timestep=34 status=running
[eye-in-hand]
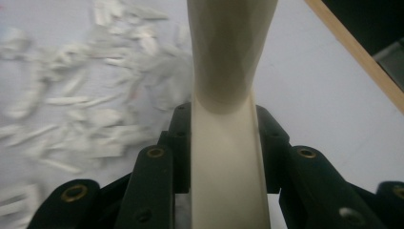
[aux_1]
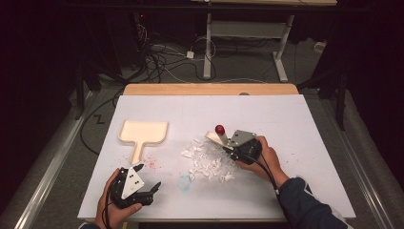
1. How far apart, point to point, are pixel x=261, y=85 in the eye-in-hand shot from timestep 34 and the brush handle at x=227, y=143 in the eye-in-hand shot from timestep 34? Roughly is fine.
approximately 13 cm
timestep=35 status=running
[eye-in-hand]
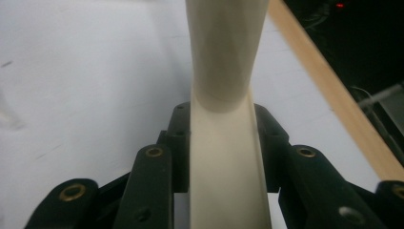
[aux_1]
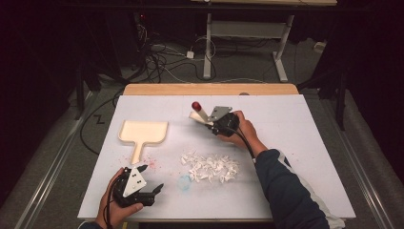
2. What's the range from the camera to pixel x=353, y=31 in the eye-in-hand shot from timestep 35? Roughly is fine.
approximately 134 cm
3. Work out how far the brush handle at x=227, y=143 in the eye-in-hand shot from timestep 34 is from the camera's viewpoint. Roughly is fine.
approximately 8 cm
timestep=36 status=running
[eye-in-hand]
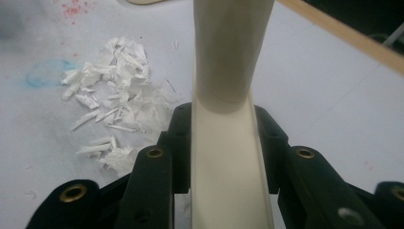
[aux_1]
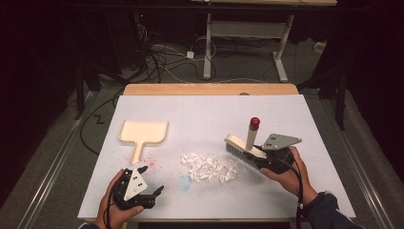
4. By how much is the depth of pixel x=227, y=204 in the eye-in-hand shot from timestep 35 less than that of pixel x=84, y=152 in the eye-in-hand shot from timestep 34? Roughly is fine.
5 cm
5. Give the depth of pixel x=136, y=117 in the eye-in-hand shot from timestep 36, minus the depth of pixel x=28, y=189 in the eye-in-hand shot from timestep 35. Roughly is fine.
10 cm
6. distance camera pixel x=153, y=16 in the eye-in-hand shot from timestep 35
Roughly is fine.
approximately 19 cm
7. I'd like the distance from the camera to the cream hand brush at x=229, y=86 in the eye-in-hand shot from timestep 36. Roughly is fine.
approximately 9 cm
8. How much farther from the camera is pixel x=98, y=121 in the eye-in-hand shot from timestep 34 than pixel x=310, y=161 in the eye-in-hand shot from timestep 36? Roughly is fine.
7 cm
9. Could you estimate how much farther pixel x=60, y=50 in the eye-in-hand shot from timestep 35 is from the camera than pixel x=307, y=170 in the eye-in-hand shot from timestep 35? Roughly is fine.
approximately 8 cm
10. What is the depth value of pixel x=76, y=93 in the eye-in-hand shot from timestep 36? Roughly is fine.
approximately 21 cm
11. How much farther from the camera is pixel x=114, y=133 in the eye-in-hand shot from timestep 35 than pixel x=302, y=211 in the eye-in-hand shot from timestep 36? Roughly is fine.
7 cm
